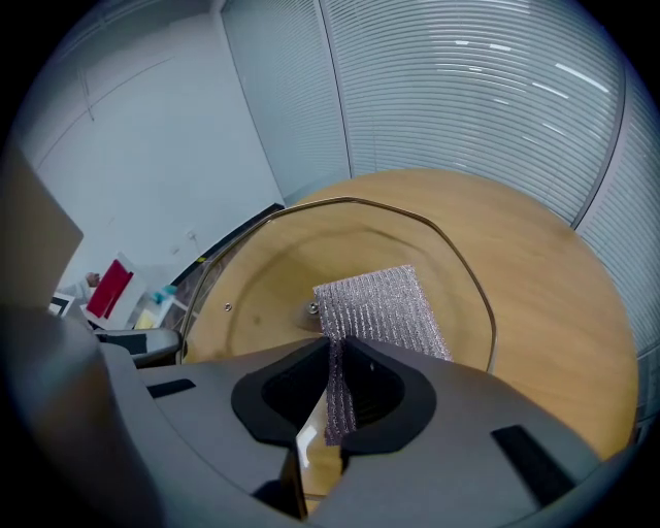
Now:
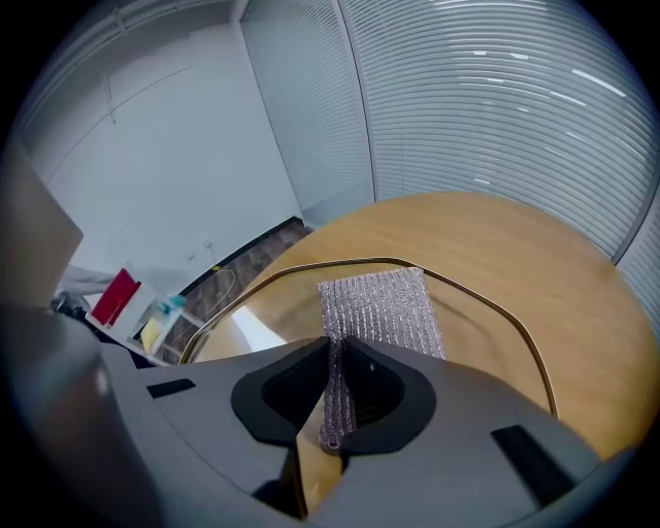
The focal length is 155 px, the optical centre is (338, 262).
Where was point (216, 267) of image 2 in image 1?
[201, 259]
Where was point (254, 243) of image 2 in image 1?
[237, 232]
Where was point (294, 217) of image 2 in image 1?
[276, 204]
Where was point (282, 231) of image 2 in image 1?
[264, 218]
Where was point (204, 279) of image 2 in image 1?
[191, 271]
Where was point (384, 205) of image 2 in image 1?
[355, 182]
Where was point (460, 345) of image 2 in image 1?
[406, 262]
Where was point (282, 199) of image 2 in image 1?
[263, 187]
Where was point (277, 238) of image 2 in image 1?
[260, 226]
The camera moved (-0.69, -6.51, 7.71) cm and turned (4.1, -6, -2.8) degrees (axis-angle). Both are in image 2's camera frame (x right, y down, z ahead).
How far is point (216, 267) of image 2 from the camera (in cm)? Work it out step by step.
In image 1: (201, 259)
Lens distortion: too large to triangulate
Estimated depth: about 154.8 cm
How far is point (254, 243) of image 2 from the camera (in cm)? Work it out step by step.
In image 1: (237, 232)
Lens distortion: too large to triangulate
Estimated depth: about 174.2 cm
